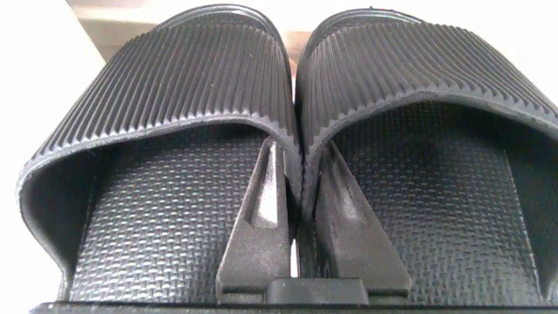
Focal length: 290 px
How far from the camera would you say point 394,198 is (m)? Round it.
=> Point 394,198 appears at a camera distance of 0.11 metres.
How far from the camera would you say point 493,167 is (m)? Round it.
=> Point 493,167 appears at a camera distance of 0.12 metres.
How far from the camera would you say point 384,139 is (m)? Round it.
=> Point 384,139 appears at a camera distance of 0.13 metres.
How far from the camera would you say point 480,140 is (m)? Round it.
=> Point 480,140 appears at a camera distance of 0.12 metres.
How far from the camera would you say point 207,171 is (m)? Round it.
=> Point 207,171 appears at a camera distance of 0.12 metres.
